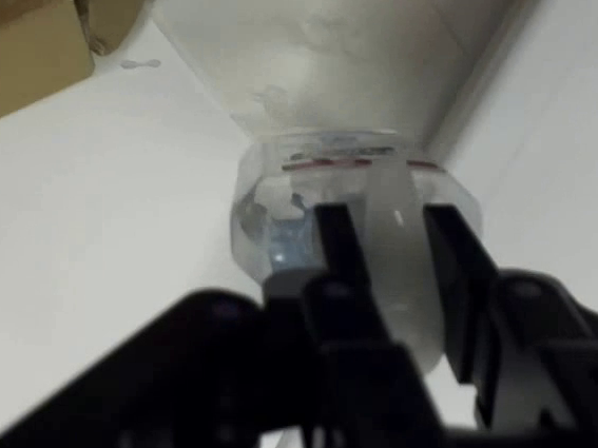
### Quick sanity check: the spot at column 503, row 384 more than 60 mm out from the camera? Return JSON.
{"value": true}

### How far is the spot at column 193, row 193 to the spot at column 304, row 67? Use millimeters. Return JSON.
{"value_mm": 96}

### Check whether the spot at column 80, row 241 lies at a greater depth than the spot at column 504, row 238. Return JSON.
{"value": true}

### From this vantage point, how far off is the spot at column 197, row 15? Use millimeters. Return JSON.
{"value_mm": 408}

### Give me the depth of the spot at column 175, row 188. Use millimeters. Return JSON.
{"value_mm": 441}

